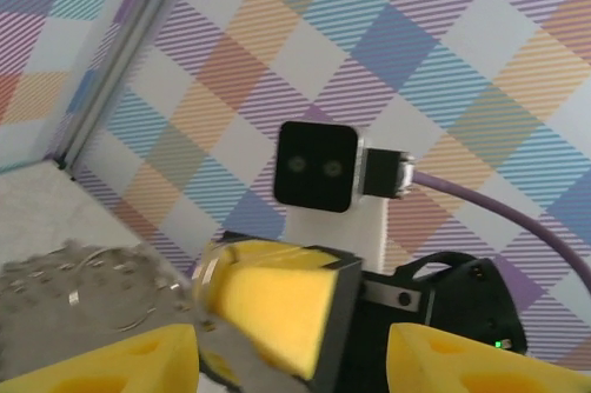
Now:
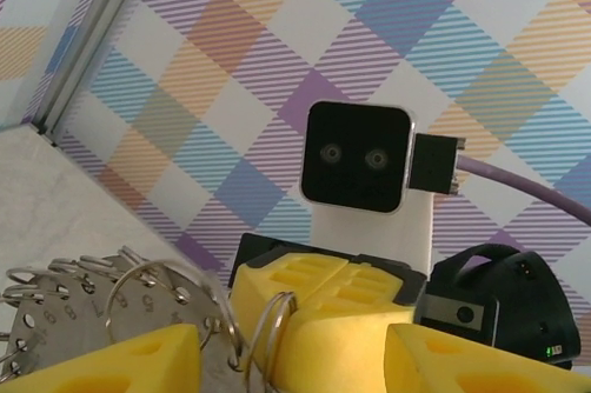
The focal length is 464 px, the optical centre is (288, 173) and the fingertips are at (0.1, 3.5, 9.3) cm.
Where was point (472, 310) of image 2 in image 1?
[410, 295]
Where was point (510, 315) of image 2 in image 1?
[464, 312]
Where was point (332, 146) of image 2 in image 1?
[298, 158]
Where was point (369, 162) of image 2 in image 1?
[326, 171]
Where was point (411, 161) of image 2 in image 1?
[363, 171]
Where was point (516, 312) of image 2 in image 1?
[468, 309]
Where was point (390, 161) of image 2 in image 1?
[343, 170]
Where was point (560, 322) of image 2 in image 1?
[507, 320]
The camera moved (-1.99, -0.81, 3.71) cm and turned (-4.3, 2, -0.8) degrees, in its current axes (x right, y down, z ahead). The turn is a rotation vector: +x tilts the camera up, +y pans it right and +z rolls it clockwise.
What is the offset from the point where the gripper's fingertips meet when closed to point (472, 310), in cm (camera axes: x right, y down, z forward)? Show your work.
In image 1: (410, 295)
Lens distortion: small
With the camera's turn undone = (410, 295) rotated by (4.3, -2, 0.8) degrees = (390, 259)
Parallax in x = 390 − 472 = -82 px
Pixels from centre = 390 − 288 = 102 px
Depth = (focal length × move right − pixels from centre × move ahead) / parallax = (464 × (-1.99) − 102 × 3.71) / (-82) = (-923.36 − 378.42) / (-82) = -1301.78 / (-82) = 15.9 cm
Right of the camera = (x − centre x) × depth / focal length = (472 − 288) × 15.9 / 464 = 6.3 cm
Down from the camera = (y − centre y) × depth / focal length = (310 − 173) × 15.9 / 464 = 4.7 cm
Offset = (right, down, depth) − fingertips = (6.3, 4.7, 15.9) − (0.1, 3.5, 9.3) = (6.2, 1.2, 6.6) cm
Between the fingers? no
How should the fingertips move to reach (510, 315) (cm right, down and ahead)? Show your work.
In image 1: (464, 312)
Lens distortion: small
With the camera's turn undone = (464, 312) rotated by (4.3, -2, 0.8) degrees = (441, 276)
Parallax in x = 441 − 510 = -69 px
Pixels from centre = 441 − 288 = 153 px
Depth = (focal length × move right − pixels from centre × move ahead) / parallax = (464 × (-1.99) − 153 × 3.71) / (-69) = (-923.36 − 567.63) / (-69) = -1490.99 / (-69) = 21.6 cm
Right of the camera = (x − centre x) × depth / focal length = (510 − 288) × 21.6 / 464 = 10.3 cm
Down from the camera = (y − centre y) × depth / focal length = (315 − 173) × 21.6 / 464 = 6.6 cm
Offset = (right, down, depth) − fingertips = (10.3, 6.6, 21.6) − (0.1, 3.5, 9.3) = (10.2, 3.1, 12.3) cm
Between the fingers? no
